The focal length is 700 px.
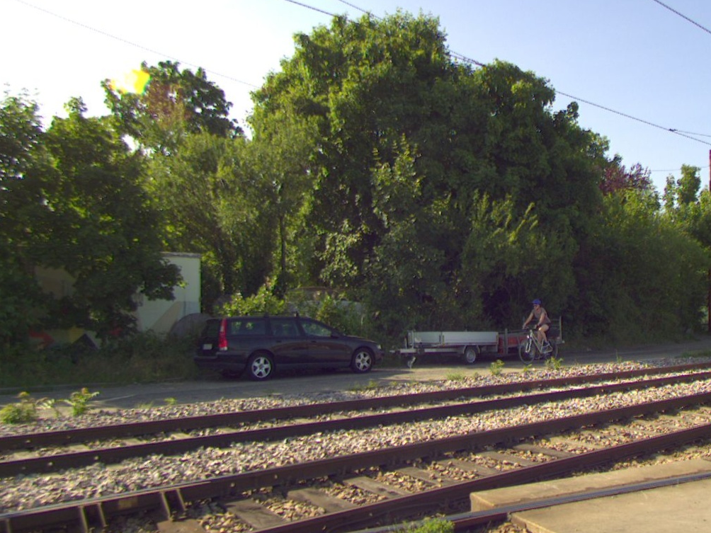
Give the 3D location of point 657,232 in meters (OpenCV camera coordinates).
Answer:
(13.38, -1.48, 29.98)

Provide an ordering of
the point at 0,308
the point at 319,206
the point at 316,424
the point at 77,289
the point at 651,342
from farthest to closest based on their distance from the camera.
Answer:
the point at 651,342 → the point at 319,206 → the point at 77,289 → the point at 0,308 → the point at 316,424

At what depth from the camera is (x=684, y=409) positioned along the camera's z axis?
34.1ft

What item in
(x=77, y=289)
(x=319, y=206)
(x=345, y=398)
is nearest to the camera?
(x=345, y=398)

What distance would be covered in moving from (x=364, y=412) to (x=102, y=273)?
31.4 ft

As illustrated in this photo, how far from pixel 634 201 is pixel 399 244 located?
642 inches

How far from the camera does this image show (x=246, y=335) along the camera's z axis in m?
17.2

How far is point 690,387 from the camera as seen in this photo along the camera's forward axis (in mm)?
12683

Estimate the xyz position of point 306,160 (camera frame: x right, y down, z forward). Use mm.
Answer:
(-1603, -3469, 24558)

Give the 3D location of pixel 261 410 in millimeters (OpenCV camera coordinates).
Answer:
(-1433, 2165, 11045)

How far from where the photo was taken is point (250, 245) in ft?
73.3

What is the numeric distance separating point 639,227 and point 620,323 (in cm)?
410

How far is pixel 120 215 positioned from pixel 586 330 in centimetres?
1856

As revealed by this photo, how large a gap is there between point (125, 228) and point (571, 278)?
1554 cm

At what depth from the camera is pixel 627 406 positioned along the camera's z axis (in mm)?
9772

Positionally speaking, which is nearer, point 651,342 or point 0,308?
point 0,308

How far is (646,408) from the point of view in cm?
1011

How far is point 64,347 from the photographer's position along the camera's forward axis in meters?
17.6

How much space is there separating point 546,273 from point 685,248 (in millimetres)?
9196

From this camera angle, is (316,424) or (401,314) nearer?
(316,424)

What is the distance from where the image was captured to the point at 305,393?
13562mm

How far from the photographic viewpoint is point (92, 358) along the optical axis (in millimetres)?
19576

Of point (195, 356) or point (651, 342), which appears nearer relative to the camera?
point (195, 356)
